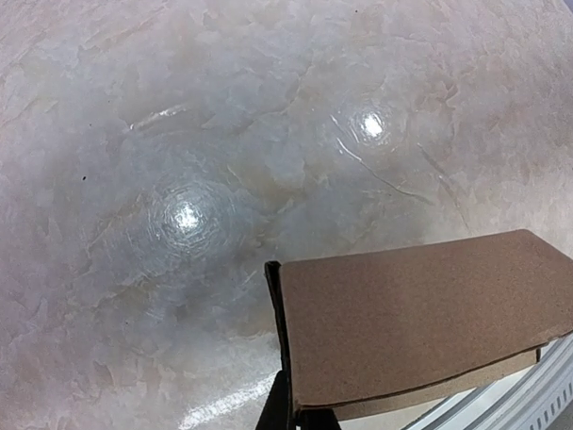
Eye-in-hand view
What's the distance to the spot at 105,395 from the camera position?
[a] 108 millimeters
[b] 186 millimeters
b
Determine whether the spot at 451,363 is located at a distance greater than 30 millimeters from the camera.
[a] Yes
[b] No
a
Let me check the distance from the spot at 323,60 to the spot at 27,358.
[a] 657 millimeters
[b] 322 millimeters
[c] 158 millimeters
b
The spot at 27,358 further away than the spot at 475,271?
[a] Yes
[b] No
a
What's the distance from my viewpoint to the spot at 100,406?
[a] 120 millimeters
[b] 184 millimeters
b
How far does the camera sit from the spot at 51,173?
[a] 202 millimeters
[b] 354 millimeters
a
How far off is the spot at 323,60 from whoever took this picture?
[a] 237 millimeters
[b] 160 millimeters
a
